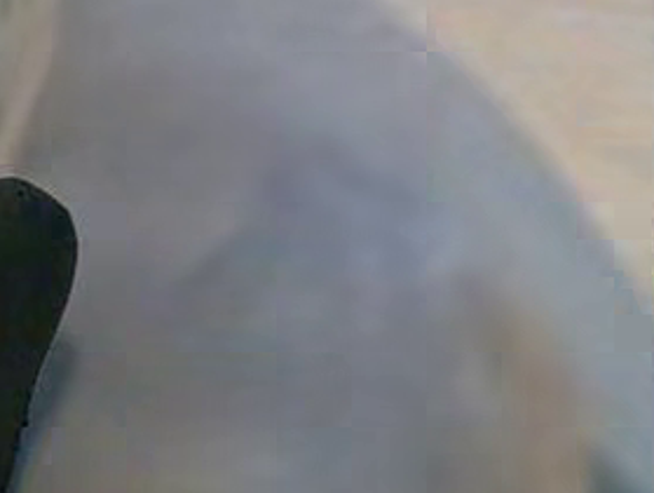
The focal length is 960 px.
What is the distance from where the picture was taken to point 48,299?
10.0 cm

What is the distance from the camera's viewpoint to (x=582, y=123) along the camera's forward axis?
594mm

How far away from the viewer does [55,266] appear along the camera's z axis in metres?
0.102

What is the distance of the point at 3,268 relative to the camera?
87 mm
